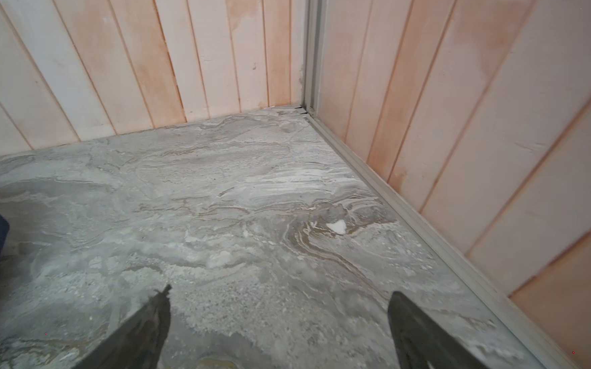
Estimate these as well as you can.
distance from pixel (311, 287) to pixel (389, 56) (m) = 0.311
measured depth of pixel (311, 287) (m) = 0.210
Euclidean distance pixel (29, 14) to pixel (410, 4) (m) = 0.542
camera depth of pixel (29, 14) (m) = 0.296
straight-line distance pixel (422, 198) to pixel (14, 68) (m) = 0.659
